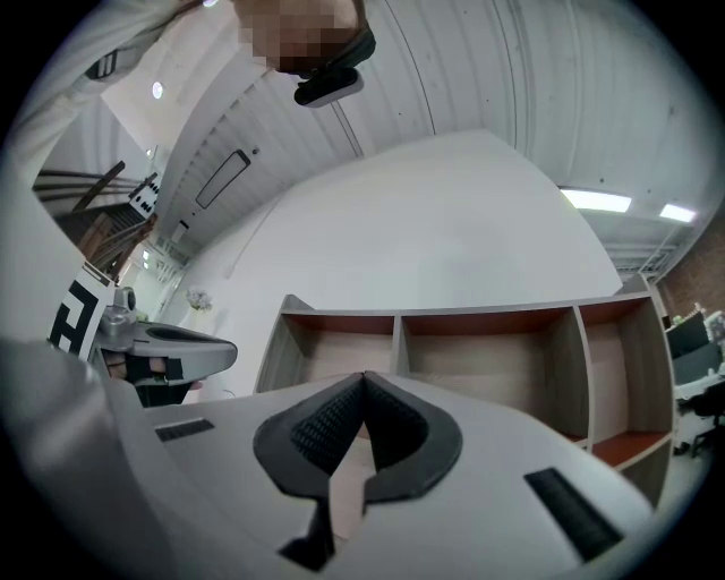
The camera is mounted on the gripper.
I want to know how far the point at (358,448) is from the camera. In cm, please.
30.1 centimetres
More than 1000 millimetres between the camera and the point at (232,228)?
Yes
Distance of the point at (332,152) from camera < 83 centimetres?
No
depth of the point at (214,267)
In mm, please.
1405 millimetres
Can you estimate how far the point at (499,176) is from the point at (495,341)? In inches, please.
31.0 inches
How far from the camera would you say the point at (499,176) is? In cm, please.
59.3 centimetres
